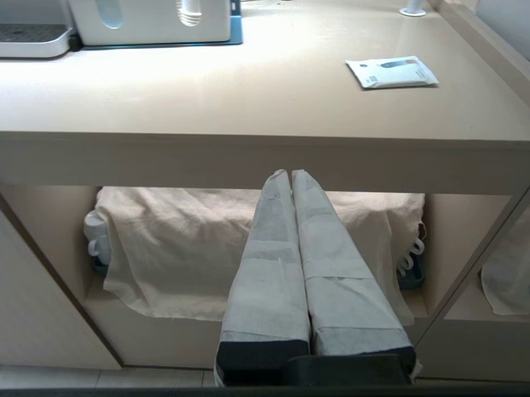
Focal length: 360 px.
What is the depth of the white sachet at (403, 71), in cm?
58.6
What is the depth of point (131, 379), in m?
1.102
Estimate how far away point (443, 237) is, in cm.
75.1
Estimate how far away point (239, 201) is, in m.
0.810
